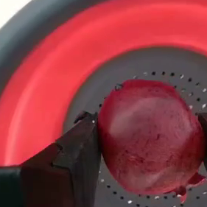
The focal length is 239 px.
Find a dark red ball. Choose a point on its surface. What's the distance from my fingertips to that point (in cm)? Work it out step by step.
Where the fingertips would meet: at (151, 121), depth ≈ 11.0 cm
Dark red ball: at (149, 138), depth ≈ 8.2 cm
Ahead = object depth - fingertip depth = 8.2 - 11.0 = -2.8 cm
Right of the fingertips ≈ -0.3 cm
Down from the fingertips ≈ 0.1 cm
Total distance = √(ahead² + right² + down²) = √((-2.8)² + (-0.3)² + 0.1²) = 2.8 cm
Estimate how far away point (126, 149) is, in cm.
8.3
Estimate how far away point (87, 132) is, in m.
0.08
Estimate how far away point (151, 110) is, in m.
0.09
